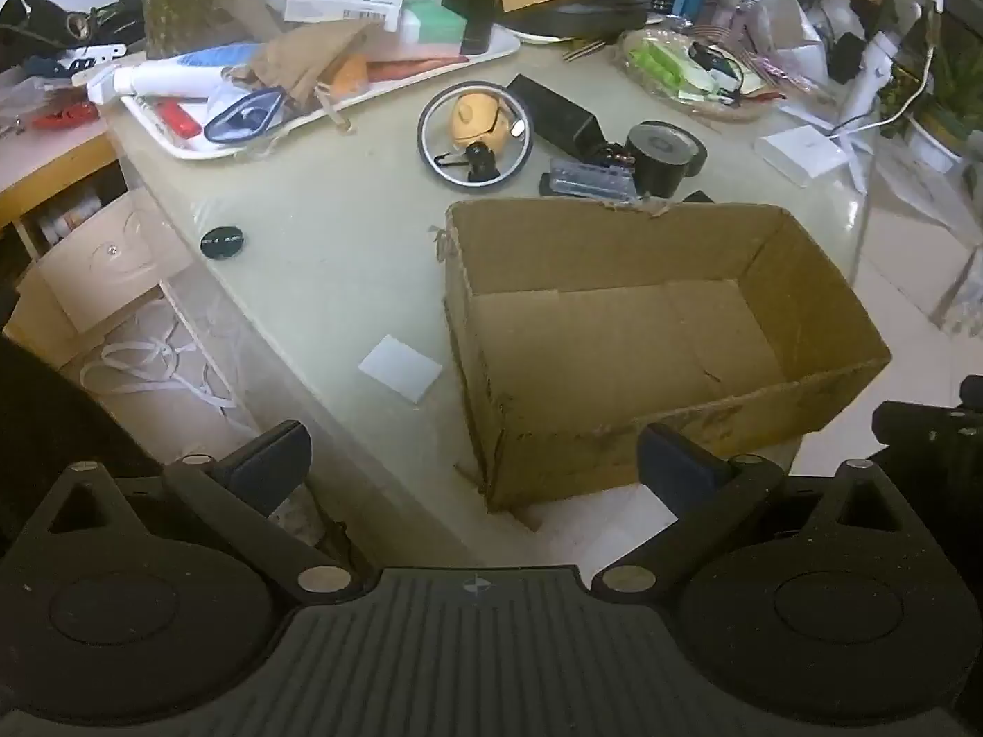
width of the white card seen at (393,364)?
2.6 cm
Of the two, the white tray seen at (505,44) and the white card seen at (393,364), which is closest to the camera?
The white card
